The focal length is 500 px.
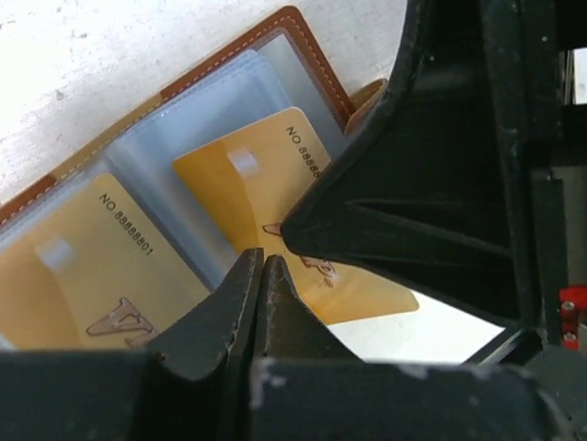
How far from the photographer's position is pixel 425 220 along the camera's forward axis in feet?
0.399

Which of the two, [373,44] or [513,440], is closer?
[513,440]

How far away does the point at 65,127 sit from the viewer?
154 mm

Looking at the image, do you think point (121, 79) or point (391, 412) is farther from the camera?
point (121, 79)

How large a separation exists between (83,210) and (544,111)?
129 mm

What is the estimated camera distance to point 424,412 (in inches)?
1.25

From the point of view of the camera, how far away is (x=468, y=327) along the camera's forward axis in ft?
0.805

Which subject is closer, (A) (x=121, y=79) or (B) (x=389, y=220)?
(B) (x=389, y=220)

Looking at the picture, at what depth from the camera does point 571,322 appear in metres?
0.103

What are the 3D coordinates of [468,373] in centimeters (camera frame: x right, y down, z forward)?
(1.2, 1.0, 3.3)

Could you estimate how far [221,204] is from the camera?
16.7 cm

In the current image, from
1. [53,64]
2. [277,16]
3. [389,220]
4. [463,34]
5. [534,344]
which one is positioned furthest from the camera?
[534,344]

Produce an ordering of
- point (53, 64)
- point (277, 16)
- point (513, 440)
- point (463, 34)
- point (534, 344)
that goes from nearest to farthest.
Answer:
1. point (513, 440)
2. point (463, 34)
3. point (53, 64)
4. point (277, 16)
5. point (534, 344)

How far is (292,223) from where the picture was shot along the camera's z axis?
0.155 metres

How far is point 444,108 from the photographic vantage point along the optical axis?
0.099 meters

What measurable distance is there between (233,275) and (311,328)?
1.42 inches

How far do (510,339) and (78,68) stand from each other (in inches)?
9.63

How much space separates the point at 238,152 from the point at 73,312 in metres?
0.071

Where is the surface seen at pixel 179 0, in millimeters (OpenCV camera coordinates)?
(-38, -73, 160)

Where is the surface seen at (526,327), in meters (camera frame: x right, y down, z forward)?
(0.054, 0.025, 0.115)

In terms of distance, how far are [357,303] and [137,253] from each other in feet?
0.259

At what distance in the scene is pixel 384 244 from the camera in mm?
141

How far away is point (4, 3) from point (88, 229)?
7.1cm
